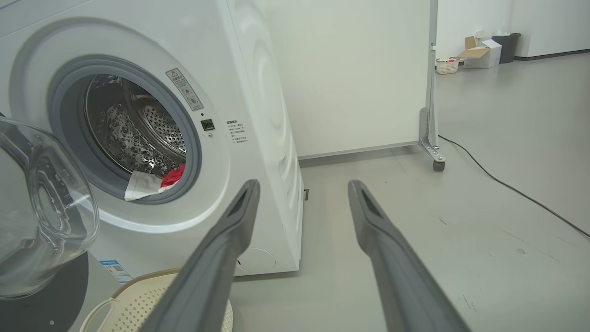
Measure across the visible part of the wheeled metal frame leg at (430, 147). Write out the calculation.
True span ~ 25.8 cm
Edge pixels: (419, 114), (438, 171)
Span in pixels = sqrt((438 - 419)**2 + (171 - 114)**2) = 60 px
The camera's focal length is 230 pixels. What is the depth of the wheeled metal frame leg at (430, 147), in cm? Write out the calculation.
Distance = focal length * true span / span in pixels = 230 * 25.8 / 60 = 98.9 cm
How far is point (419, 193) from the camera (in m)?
0.851
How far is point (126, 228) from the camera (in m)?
0.576
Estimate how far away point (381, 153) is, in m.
1.175
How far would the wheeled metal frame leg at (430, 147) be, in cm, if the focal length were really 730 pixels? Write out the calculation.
Distance = focal length * true span / span in pixels = 730 * 25.8 / 60 = 313.9 cm
